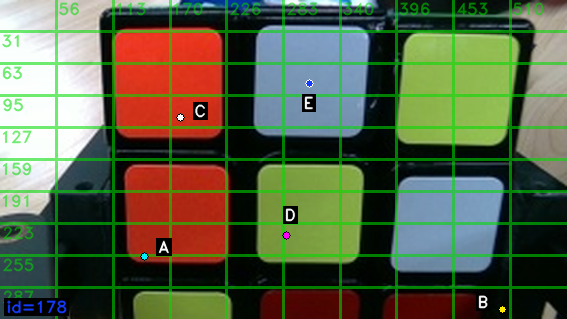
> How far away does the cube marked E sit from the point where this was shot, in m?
0.067
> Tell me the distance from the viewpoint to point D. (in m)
0.074
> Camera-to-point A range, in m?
0.074
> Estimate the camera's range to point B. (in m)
0.082
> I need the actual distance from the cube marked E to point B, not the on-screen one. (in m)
0.051
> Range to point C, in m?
0.068
